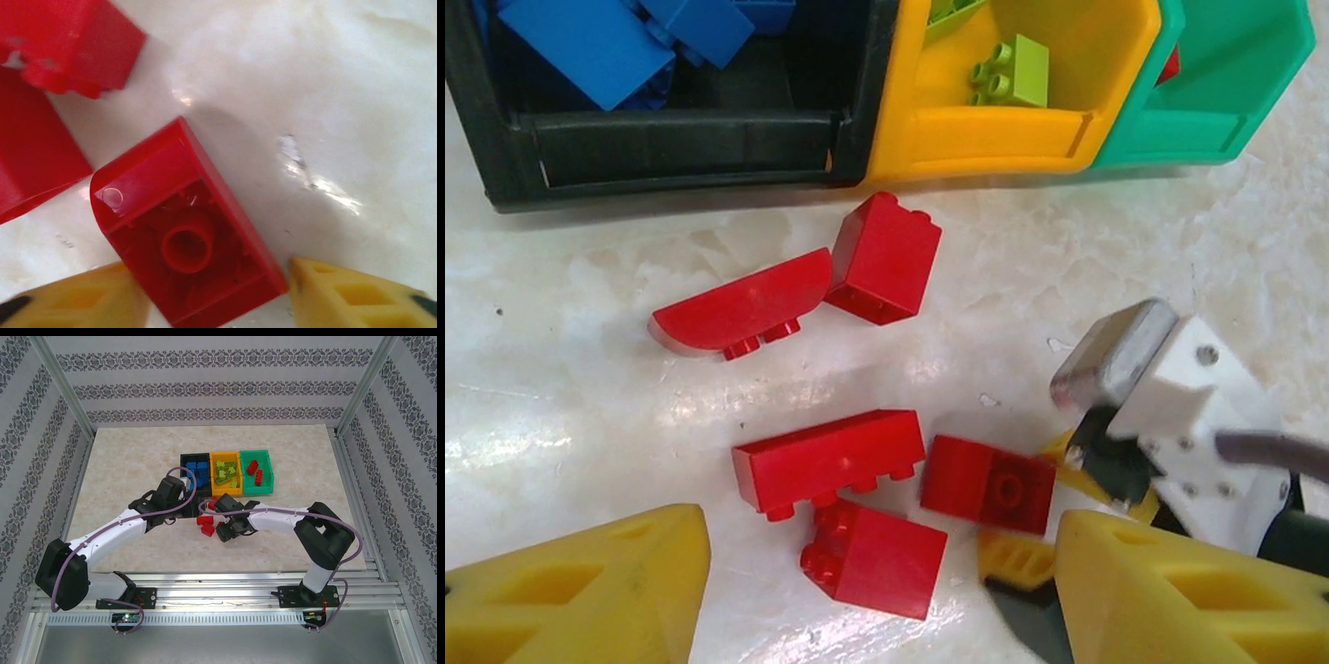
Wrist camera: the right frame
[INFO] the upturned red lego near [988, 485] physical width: 3.1 centimetres
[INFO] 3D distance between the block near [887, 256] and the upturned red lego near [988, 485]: 10.0 centimetres
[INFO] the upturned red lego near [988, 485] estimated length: 5.2 centimetres
